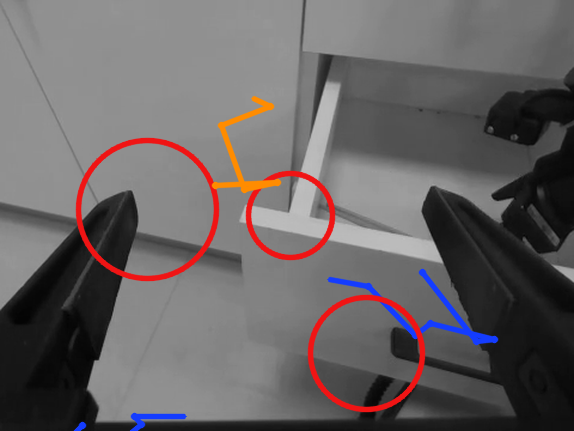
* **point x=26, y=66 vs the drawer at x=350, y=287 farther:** point x=26, y=66
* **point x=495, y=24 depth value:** 39.2 centimetres
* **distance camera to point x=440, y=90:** 66.0 centimetres
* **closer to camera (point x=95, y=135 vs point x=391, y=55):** point x=391, y=55
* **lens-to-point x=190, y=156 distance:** 58.7 centimetres
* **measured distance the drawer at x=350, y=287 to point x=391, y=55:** 26.2 centimetres
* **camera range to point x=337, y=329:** 37.3 centimetres
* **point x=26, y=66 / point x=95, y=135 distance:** 12.8 centimetres
